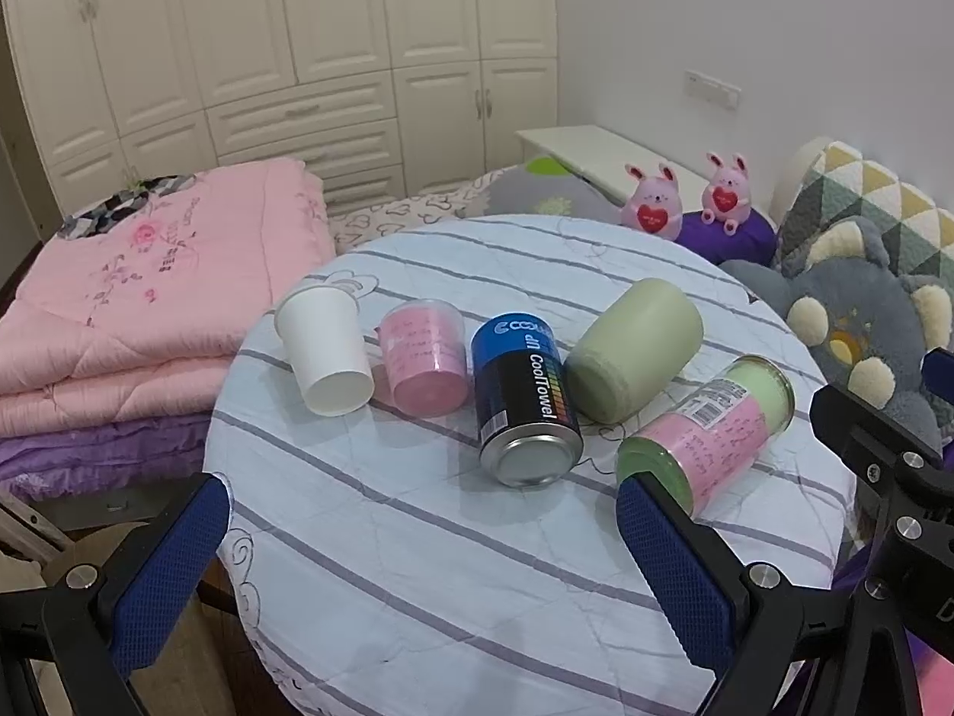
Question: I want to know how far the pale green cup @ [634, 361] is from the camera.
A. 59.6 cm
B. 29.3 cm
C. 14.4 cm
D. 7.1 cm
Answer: B

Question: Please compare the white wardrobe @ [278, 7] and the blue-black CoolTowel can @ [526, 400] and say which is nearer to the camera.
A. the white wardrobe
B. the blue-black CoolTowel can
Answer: B

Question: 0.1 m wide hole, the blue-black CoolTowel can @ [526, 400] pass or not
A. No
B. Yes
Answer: B

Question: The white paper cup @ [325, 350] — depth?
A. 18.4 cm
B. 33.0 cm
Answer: B

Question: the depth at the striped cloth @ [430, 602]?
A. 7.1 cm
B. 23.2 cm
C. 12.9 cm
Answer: B

